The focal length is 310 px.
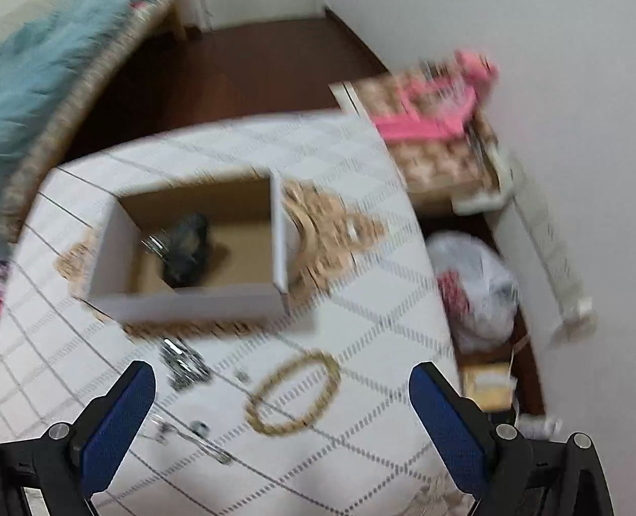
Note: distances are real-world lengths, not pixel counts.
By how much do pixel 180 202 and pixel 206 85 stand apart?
1345 mm

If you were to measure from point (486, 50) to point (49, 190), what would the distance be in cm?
99.5

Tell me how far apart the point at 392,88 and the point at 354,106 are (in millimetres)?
143

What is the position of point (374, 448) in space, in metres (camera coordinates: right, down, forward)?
(0.052, 0.158, 0.226)

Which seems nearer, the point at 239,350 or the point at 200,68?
the point at 239,350

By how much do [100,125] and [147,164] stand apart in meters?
1.27

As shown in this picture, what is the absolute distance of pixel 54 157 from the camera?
0.52 metres

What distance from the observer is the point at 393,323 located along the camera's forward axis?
0.28 metres

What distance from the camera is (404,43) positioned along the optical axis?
0.99 meters

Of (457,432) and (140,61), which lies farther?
(140,61)

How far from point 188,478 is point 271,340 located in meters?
0.15

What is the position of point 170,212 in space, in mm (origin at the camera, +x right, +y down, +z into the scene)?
(-157, -51, 308)

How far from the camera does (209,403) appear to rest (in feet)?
0.79

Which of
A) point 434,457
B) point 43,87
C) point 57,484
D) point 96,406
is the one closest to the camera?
point 57,484

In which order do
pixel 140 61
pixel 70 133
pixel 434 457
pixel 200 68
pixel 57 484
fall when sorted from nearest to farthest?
pixel 57 484, pixel 434 457, pixel 70 133, pixel 200 68, pixel 140 61

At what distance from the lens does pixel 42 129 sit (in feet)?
1.55

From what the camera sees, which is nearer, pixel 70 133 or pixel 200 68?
pixel 70 133

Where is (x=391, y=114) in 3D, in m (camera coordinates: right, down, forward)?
(0.209, -0.396, 0.786)

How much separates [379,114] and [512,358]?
0.72 metres

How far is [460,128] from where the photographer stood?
61.7 cm

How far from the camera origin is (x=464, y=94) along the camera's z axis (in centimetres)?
63.6

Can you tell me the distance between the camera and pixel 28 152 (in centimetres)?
43.6

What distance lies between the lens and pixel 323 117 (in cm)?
43.4
